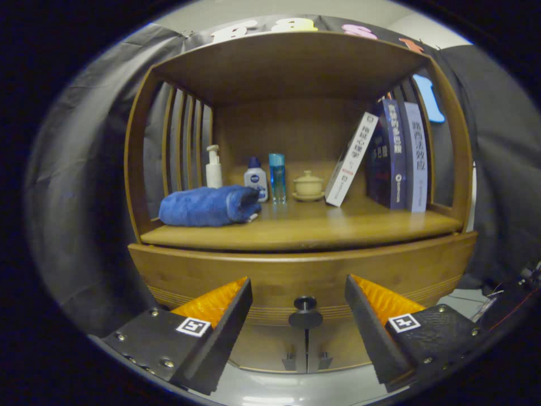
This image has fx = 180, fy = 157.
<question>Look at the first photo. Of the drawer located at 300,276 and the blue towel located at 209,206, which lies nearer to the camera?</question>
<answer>drawer</answer>
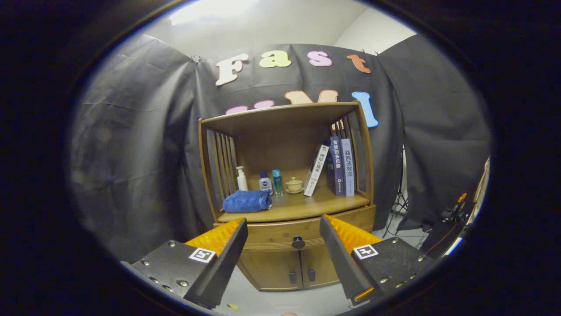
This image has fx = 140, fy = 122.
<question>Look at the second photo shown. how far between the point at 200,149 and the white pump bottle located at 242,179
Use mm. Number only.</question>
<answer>299</answer>
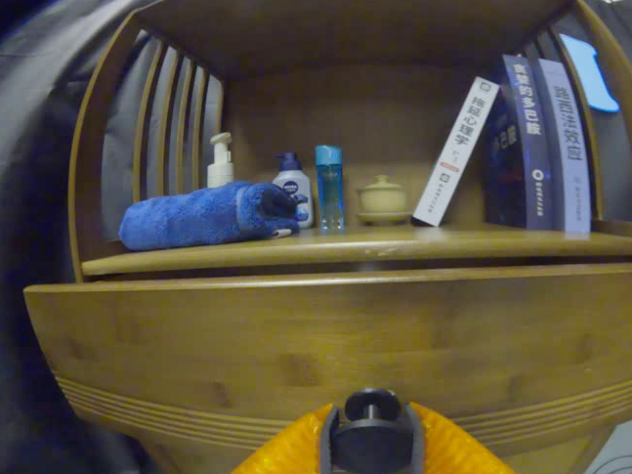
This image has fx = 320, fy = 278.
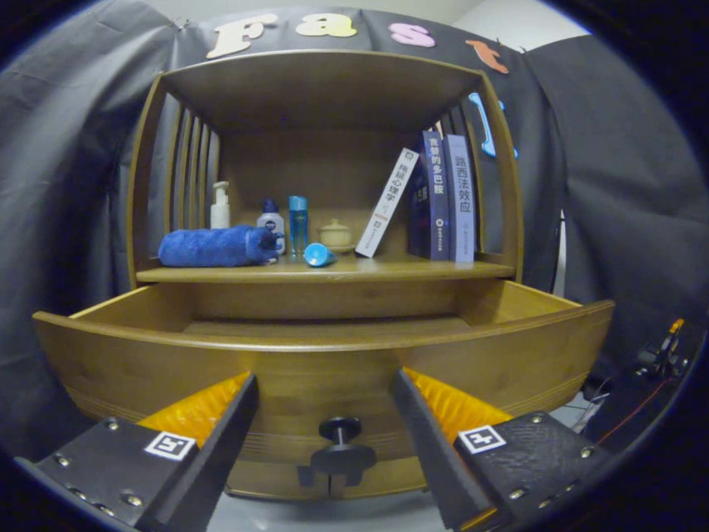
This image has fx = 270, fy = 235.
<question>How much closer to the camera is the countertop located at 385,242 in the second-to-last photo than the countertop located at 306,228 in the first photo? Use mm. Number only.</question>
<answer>51</answer>
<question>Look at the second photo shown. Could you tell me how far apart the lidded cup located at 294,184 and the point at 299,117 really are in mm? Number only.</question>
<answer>341</answer>
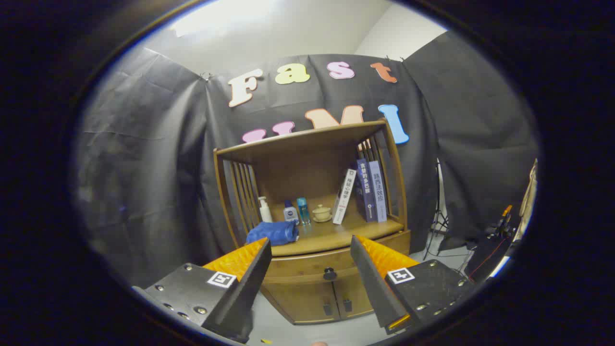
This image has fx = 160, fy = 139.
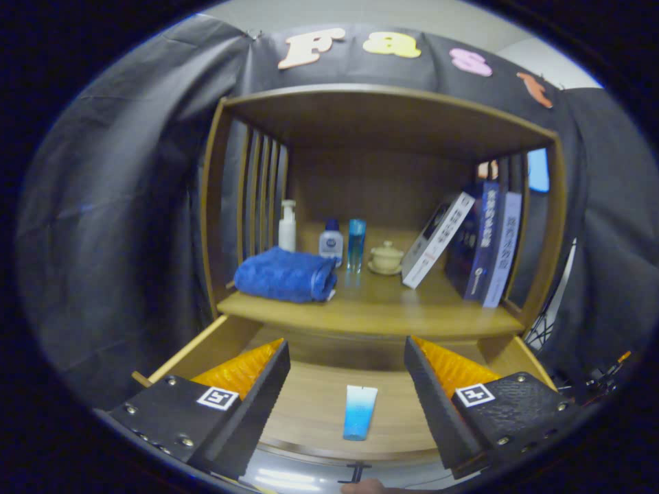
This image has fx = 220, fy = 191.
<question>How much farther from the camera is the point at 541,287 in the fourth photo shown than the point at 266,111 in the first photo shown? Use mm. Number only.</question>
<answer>332</answer>
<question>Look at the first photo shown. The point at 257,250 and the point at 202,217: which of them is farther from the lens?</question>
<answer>point at 202,217</answer>
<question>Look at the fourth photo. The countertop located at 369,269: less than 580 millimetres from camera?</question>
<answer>Yes</answer>
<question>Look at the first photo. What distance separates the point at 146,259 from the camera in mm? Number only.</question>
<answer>216</answer>
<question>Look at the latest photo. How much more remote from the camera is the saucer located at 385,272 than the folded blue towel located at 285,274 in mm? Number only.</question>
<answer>147</answer>
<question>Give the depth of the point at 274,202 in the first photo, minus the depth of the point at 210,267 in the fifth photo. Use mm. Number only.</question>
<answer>411</answer>
